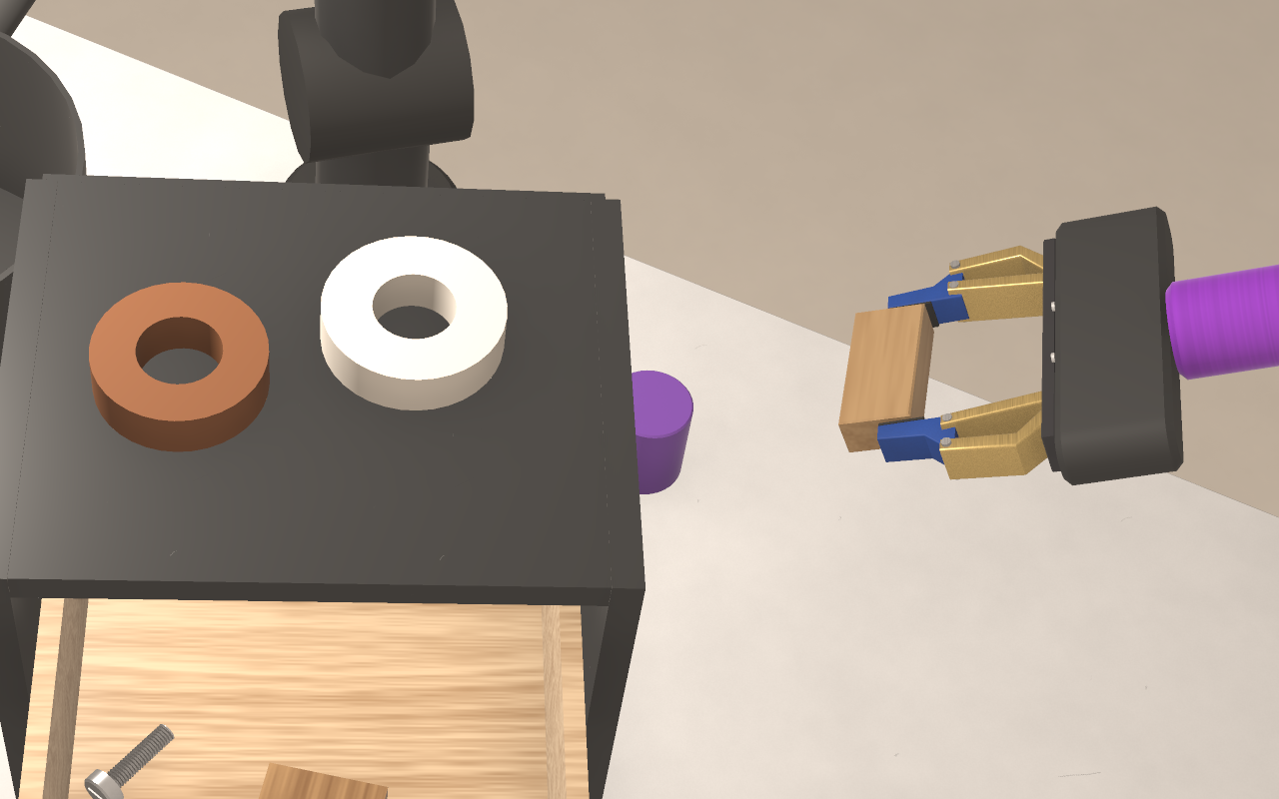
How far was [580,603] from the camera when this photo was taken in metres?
0.870

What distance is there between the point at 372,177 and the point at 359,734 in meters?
0.326

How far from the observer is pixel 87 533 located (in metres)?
0.852

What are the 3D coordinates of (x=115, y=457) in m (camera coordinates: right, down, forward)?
(-0.192, 0.021, 0.873)

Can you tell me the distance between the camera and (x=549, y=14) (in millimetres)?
2351

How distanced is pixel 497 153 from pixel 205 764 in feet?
4.488

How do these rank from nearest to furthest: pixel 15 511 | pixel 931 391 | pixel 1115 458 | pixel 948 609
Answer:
pixel 15 511 < pixel 1115 458 < pixel 948 609 < pixel 931 391

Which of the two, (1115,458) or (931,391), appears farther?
(931,391)

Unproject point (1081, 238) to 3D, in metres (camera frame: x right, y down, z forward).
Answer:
(0.205, -0.075, 1.104)

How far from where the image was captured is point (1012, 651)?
1.128m

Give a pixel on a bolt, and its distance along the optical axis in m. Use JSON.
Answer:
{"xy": [127, 766], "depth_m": 0.897}

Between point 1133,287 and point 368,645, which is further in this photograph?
point 1133,287

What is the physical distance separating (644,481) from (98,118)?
0.368 metres

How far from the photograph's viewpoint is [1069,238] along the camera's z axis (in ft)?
3.631

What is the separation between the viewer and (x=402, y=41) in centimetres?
108.8

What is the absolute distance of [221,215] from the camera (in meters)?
0.950

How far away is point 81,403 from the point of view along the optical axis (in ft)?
2.908

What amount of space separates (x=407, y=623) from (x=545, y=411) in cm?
11.7

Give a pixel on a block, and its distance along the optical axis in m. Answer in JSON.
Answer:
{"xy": [885, 373], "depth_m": 1.089}
